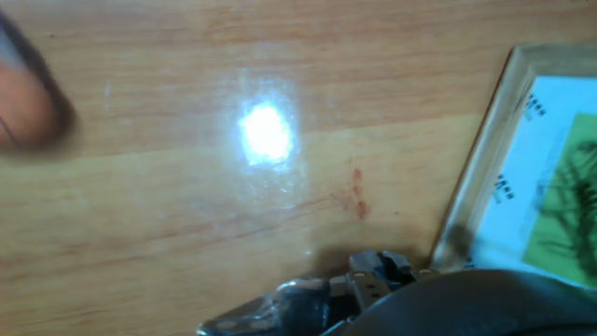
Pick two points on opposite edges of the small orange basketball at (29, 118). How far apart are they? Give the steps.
Real span ≈ 7.4 cm
Edge pixels: (29, 72), (29, 148)
Apparent span = 148 − 72 = 76 px
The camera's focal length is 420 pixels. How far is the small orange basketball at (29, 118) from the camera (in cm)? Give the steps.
Distance = focal length × real span ÷ apparent span = 420 × 7.4 ÷ 76 = 40.9 cm
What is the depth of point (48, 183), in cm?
40.6
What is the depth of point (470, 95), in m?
0.428
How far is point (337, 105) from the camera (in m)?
0.422
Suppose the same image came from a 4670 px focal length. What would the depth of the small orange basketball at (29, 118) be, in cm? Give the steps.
Distance = focal length × real span ÷ apparent span = 4670 × 7.4 ÷ 76 = 454.7 cm
